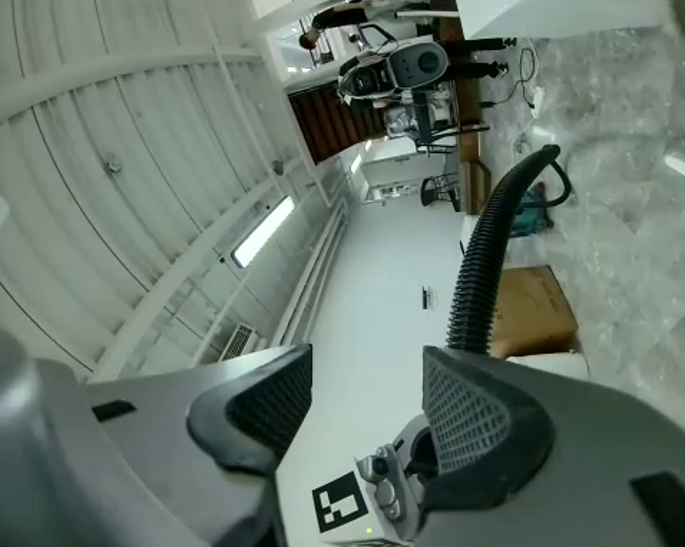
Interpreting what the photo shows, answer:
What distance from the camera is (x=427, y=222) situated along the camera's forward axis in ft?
11.540

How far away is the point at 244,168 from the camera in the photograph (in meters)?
2.349

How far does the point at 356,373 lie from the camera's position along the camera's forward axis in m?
2.301

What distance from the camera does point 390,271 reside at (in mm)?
3094

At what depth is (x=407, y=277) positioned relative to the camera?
9.498ft

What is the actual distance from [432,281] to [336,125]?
11.073 feet

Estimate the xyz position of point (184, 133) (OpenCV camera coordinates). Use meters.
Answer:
(-1.562, -1.264, 1.592)

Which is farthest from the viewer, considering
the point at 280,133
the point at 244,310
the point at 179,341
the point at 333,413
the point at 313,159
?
the point at 313,159

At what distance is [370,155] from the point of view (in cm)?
627.6

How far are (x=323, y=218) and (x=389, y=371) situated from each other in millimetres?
2814

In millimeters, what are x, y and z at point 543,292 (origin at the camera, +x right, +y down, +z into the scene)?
(1404, 188, 1178)

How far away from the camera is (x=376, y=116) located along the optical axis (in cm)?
393.8

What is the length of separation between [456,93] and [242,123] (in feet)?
8.618

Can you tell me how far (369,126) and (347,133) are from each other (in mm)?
604

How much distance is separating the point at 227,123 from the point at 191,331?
224.0cm

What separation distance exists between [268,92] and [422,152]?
9.659 ft

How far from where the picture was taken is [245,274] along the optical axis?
2391 millimetres

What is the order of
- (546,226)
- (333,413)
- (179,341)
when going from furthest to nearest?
(333,413), (179,341), (546,226)

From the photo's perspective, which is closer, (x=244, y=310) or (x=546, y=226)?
(x=546, y=226)

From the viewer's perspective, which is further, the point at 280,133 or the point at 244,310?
the point at 280,133

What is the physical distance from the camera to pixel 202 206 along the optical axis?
1892 millimetres

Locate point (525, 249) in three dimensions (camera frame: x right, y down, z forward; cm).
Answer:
(175.8, -17.6, 167.7)

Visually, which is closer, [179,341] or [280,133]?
[179,341]
